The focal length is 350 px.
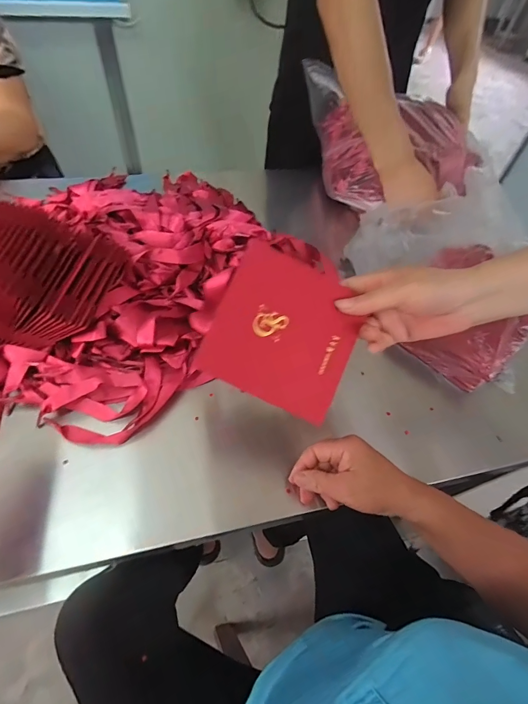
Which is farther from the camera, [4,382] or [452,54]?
[452,54]

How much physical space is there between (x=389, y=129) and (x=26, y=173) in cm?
95.9

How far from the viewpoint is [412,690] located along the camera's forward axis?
0.744 feet

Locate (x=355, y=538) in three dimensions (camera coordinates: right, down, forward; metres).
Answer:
(0.128, 0.263, 0.498)

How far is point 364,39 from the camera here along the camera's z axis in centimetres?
49.3

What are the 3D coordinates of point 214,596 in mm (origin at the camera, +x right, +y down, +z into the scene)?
(-147, 720, 1040)

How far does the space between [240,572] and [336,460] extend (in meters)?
0.92

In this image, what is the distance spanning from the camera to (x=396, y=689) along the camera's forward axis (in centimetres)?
23.1

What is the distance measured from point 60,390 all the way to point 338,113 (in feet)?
2.22

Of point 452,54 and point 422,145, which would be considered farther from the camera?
point 452,54

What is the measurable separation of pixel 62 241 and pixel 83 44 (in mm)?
1043

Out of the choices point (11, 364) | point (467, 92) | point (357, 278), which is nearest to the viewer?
point (357, 278)

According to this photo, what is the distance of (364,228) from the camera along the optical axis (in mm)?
602

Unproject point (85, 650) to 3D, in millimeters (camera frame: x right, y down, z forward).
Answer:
(-230, 384, 453)

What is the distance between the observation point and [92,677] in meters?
0.44

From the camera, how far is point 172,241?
496 millimetres

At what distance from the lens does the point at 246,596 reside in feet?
3.50

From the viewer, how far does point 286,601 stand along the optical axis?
108.9cm

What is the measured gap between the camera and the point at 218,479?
0.79m

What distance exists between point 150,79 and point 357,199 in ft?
3.36

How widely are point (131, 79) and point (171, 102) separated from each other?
0.478 ft

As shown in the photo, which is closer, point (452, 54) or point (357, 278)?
point (357, 278)

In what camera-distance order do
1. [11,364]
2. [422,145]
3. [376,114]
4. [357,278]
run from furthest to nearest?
[422,145] > [376,114] > [11,364] > [357,278]
